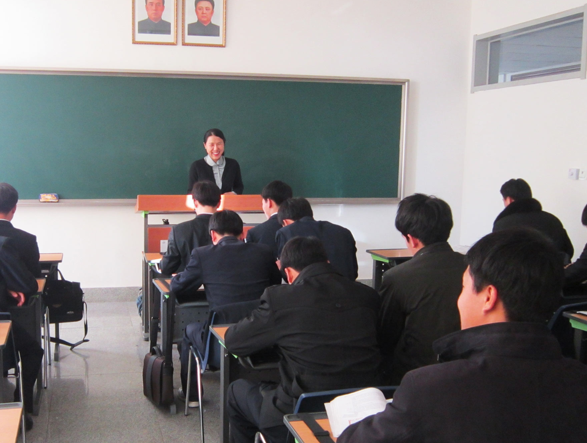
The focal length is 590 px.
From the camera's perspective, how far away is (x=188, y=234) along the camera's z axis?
3573mm

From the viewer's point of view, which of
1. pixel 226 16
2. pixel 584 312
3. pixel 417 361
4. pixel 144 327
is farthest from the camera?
pixel 226 16

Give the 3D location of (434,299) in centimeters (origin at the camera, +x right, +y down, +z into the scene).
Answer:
(51, 28, 216)

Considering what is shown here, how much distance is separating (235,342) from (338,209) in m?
4.21

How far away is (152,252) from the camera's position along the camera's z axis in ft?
15.2

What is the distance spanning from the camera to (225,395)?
2.54 meters

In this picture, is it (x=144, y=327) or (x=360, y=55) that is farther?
(x=360, y=55)

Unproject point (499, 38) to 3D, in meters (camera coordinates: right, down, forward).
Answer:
(2.10, -1.86, 6.03)

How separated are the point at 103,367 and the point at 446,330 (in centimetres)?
267

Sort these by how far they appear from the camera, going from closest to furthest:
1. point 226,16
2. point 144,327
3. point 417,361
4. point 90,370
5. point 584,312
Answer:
point 417,361
point 584,312
point 90,370
point 144,327
point 226,16

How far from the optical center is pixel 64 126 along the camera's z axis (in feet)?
17.6

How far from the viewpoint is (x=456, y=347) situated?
119 centimetres

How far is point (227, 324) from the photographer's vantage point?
2548 millimetres

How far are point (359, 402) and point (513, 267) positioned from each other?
0.52 metres

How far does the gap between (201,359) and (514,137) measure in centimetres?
402

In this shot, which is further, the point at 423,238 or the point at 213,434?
the point at 213,434

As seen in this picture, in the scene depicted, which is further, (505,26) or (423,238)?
(505,26)

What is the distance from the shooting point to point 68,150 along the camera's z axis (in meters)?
5.41

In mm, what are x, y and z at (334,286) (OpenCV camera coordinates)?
(141, 225, 2065)

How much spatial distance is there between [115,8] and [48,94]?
39.6 inches

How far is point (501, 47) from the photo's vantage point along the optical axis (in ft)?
19.8

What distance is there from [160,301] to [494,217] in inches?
150

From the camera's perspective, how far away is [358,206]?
631cm
